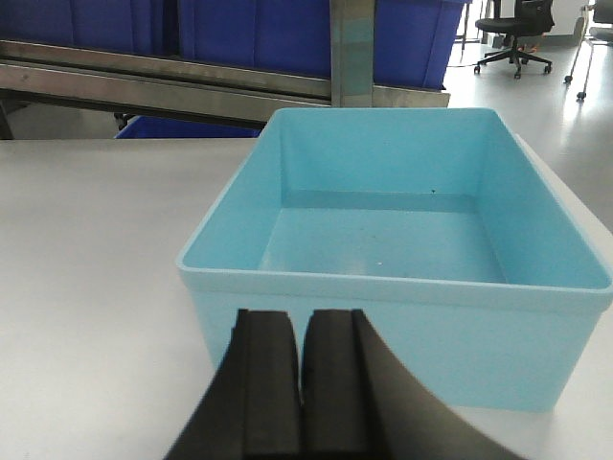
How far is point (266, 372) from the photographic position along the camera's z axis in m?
0.087

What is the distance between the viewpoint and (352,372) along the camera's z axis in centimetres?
9.0

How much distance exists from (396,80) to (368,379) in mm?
775

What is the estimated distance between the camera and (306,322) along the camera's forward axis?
28.5 centimetres

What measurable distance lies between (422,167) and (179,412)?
0.368m

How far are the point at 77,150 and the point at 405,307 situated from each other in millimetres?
624

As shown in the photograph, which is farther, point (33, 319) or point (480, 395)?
point (33, 319)

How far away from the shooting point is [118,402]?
12.79 inches

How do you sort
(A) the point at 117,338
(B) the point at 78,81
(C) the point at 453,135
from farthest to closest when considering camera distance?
(B) the point at 78,81
(C) the point at 453,135
(A) the point at 117,338

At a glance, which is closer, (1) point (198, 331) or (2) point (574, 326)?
(2) point (574, 326)

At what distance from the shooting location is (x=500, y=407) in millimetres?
310

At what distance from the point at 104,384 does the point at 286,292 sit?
0.533 ft

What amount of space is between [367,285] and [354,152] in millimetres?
306

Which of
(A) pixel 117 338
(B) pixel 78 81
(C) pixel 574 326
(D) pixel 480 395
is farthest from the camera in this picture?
(B) pixel 78 81

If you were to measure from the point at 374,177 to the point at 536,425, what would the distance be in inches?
12.65

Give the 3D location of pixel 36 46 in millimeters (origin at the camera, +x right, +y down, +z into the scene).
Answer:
(-436, -272, 776)

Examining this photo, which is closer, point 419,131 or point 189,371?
point 189,371

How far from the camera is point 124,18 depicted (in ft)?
2.529

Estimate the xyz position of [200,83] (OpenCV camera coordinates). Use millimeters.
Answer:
(-174, -217, 792)

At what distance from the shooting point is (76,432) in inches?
11.99

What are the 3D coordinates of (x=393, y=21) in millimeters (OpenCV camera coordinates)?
(140, -305, 756)

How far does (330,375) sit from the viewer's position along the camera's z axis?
0.291 feet

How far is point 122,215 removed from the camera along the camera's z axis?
551 mm
